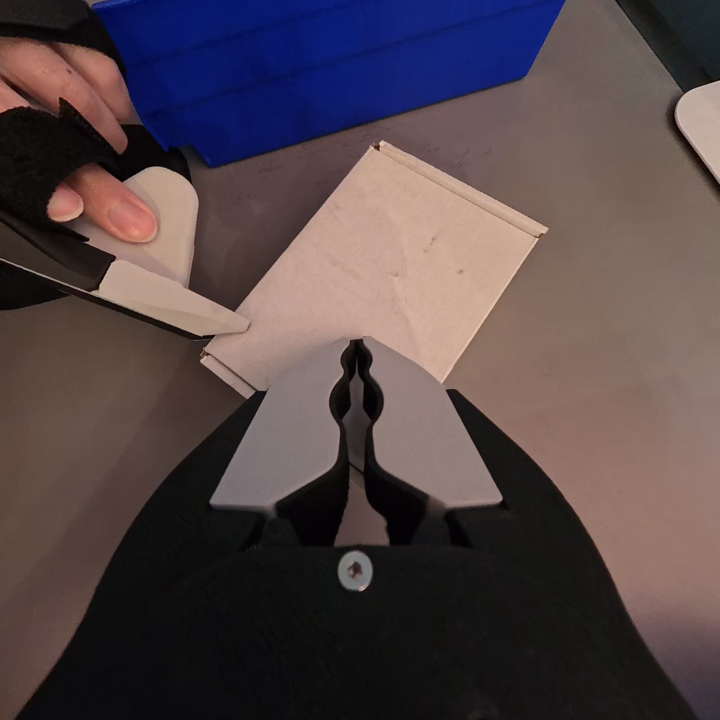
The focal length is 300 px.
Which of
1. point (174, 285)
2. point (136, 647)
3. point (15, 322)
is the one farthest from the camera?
point (15, 322)

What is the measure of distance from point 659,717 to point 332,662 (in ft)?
0.141

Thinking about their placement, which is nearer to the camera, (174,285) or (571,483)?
(174,285)

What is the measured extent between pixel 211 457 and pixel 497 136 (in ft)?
0.950

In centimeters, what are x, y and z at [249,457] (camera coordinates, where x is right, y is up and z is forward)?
(-2.7, -2.4, 7.5)

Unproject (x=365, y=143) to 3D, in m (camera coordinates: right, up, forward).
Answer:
(0.004, 0.171, 0.238)

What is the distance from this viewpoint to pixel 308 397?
9.4 centimetres

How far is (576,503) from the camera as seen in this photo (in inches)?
6.82

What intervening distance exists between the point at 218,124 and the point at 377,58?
0.114 m

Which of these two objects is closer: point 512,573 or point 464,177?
point 512,573

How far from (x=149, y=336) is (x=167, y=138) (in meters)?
0.136

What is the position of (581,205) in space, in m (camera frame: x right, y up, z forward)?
(0.158, 0.110, 0.216)

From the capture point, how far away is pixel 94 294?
0.109m

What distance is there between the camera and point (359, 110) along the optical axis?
0.228m

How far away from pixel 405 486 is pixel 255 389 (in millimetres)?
94

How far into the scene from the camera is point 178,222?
0.415 feet

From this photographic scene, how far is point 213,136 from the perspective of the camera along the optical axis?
0.705 ft

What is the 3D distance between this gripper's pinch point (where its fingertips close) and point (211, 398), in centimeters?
11.5

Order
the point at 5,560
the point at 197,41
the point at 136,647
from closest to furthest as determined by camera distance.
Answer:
the point at 136,647 → the point at 197,41 → the point at 5,560

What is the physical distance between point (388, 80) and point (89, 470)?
329mm

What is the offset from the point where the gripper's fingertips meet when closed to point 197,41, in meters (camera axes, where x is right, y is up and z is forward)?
(-0.085, 0.163, 0.016)

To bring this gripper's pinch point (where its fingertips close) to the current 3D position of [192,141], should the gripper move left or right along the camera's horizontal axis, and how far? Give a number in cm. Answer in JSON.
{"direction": "left", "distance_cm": 11.7}

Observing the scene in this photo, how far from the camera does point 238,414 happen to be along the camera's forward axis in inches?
3.46

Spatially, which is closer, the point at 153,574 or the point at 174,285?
the point at 153,574

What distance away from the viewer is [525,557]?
2.19 inches

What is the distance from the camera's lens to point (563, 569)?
0.177 feet

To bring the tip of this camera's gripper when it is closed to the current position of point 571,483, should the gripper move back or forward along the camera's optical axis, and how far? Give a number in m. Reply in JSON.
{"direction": "forward", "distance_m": 0.031}
